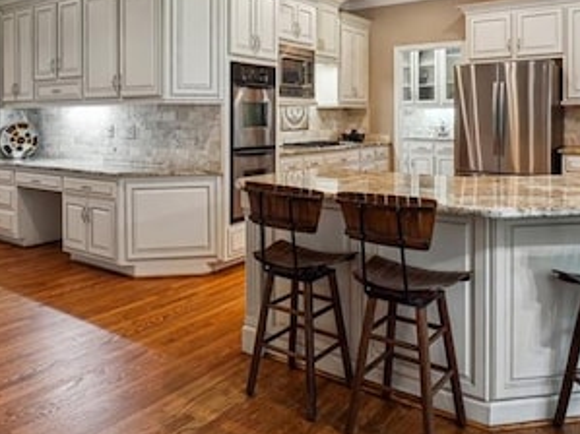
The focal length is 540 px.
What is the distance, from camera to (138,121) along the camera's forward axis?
5121 millimetres

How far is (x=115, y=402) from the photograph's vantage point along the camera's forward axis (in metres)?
2.56

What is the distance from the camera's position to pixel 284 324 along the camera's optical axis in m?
2.95

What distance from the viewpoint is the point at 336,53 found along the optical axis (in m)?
5.92

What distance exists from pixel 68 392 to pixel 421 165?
4.86m

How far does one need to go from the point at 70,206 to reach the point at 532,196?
3847 mm

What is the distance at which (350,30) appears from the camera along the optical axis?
20.5ft

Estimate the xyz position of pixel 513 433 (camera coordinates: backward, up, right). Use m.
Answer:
(-2.34, -0.84, 0.89)

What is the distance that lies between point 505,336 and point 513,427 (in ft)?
1.23

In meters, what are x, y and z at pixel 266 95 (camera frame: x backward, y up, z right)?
(-4.79, 1.13, -0.22)

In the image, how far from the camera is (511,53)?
5.30m

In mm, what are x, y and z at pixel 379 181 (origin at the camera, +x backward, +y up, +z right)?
(-2819, 205, 460)

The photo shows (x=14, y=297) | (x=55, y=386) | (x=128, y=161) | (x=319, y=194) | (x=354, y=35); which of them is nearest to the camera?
(x=319, y=194)

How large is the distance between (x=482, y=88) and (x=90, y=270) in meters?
4.14

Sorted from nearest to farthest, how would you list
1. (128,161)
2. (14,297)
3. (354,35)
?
(14,297), (128,161), (354,35)

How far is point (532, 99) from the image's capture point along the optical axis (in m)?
5.17

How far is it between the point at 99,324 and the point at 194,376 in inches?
39.0

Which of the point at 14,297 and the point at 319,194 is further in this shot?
the point at 14,297

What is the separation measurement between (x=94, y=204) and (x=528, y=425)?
3.53 meters

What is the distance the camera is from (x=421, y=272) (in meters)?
2.26

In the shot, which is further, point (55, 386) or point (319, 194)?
point (55, 386)

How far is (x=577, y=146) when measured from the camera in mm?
5527

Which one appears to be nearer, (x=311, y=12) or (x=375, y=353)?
(x=375, y=353)
